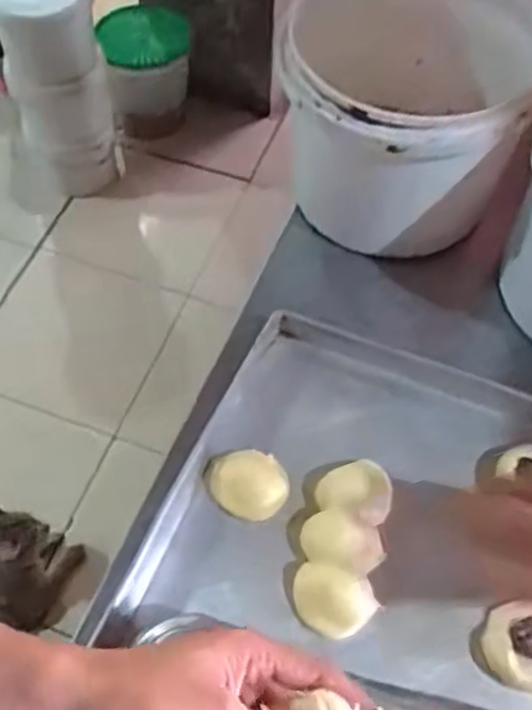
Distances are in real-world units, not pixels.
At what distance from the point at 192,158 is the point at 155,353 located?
2.089 feet

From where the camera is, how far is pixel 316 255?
739 mm

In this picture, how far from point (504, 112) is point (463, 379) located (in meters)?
0.212

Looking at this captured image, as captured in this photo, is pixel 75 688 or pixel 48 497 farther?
pixel 48 497

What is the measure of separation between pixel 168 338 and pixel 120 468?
393 mm

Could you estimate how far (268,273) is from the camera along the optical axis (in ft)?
2.416

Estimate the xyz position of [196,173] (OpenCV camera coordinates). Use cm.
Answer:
(-19.9, -51.5, 213.0)

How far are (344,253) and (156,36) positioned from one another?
1.423 m

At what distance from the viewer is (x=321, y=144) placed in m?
0.635

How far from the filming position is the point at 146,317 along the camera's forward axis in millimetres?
1817

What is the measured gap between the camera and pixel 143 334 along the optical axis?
1.789 metres

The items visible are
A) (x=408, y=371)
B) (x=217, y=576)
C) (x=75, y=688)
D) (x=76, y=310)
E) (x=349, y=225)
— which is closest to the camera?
(x=75, y=688)

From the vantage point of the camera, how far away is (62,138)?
1832 millimetres

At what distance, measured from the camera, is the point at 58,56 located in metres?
1.633

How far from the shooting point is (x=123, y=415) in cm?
163.4

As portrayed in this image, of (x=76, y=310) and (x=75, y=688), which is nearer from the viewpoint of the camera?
(x=75, y=688)

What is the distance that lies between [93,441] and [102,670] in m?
1.297

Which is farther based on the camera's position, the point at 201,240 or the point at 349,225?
the point at 201,240

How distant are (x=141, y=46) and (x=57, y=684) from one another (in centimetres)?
185.8

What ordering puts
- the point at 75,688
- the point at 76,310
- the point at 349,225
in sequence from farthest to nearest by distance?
the point at 76,310, the point at 349,225, the point at 75,688

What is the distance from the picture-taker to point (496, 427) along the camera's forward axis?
2.073ft

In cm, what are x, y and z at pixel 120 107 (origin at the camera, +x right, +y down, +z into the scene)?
(-39.7, -67.3, 204.2)

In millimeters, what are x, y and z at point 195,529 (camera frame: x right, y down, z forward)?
(-55, 136, 561)
